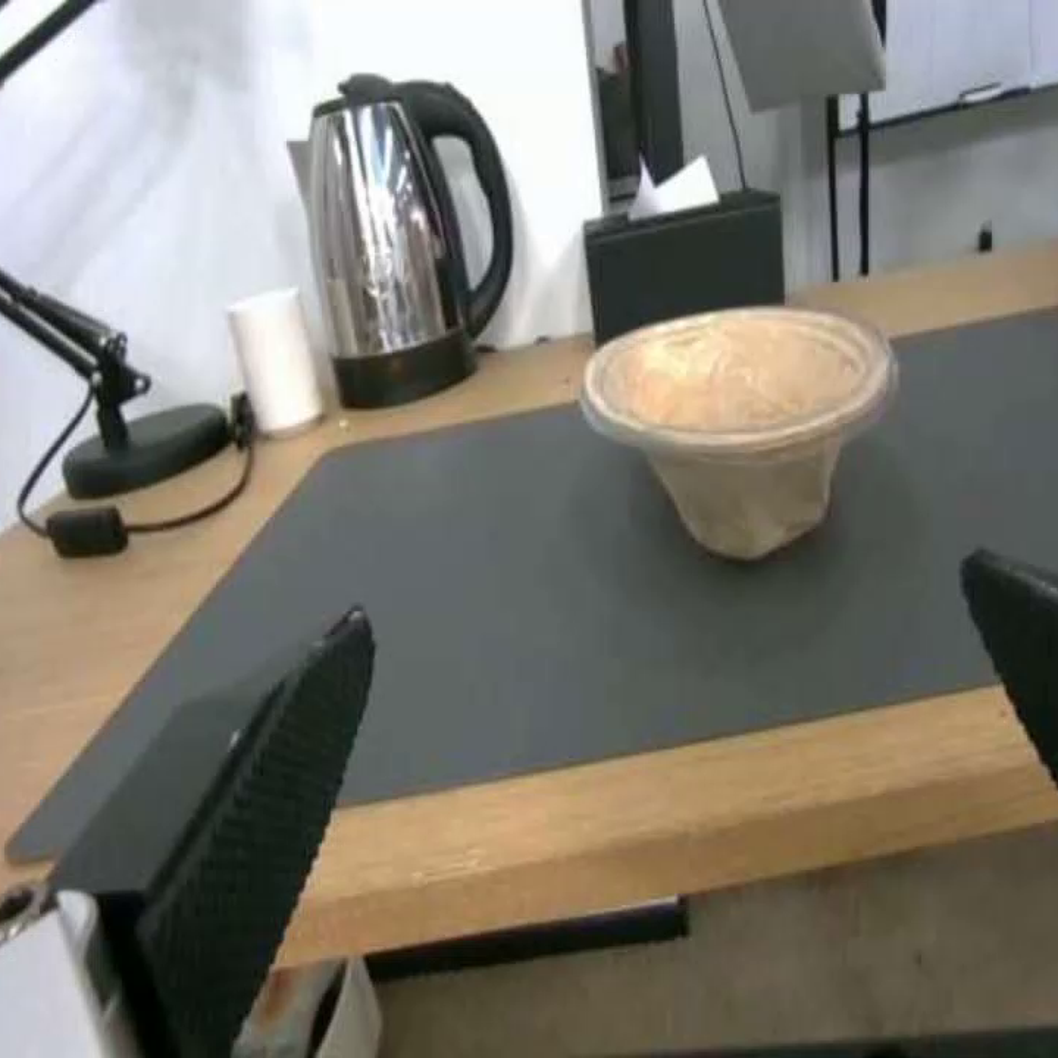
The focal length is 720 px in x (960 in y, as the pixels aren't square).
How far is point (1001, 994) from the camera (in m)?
0.992
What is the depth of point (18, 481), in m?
0.902
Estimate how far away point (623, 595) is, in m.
0.347
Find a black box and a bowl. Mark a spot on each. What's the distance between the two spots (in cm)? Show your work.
Black box: at (670, 266), depth: about 71.9 cm
Bowl: at (744, 401), depth: about 43.8 cm
Offset in the image plane: about 14.3 cm
Depth offset = 71.9 - 43.8 = 28.1 cm
Straight-line distance = sqrt(offset in the image plane^2 + depth offset^2) = sqrt(14.3^2 + 28.1^2) = 31.5 cm
